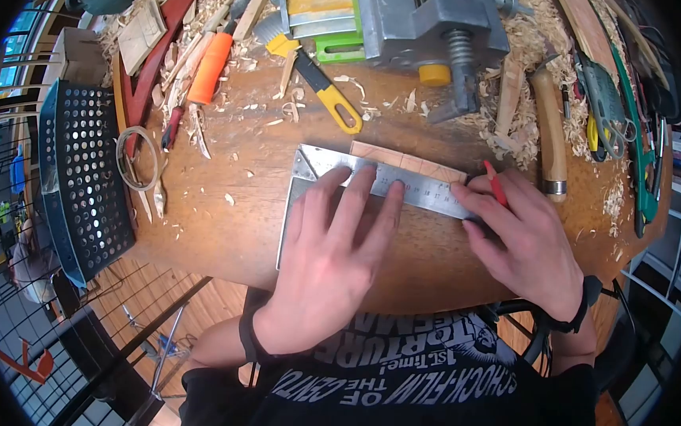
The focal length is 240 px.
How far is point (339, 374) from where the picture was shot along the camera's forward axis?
211 millimetres

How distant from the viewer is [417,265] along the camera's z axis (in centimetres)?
23.9

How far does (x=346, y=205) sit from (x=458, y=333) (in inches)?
7.93

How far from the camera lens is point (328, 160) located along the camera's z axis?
0.211m

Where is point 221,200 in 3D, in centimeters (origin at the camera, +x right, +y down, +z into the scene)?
(-13.1, -1.3, 24.4)

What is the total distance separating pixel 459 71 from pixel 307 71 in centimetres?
15.4

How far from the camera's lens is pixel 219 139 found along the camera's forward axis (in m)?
0.225

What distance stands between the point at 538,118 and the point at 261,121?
0.929 feet

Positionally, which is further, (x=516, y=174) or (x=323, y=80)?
(x=323, y=80)

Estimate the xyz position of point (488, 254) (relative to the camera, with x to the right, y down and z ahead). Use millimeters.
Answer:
(128, 36, 179)

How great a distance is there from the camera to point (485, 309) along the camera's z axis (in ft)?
1.032

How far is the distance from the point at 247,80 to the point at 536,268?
0.303 meters

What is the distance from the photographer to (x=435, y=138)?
203mm

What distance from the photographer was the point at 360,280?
15.7cm

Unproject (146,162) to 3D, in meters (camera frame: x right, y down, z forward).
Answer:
(-0.258, -0.067, 0.243)

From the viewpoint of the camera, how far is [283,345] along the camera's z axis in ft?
0.599

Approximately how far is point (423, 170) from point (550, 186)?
0.468 feet

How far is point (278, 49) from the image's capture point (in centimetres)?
18.8

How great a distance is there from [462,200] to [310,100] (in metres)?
0.160
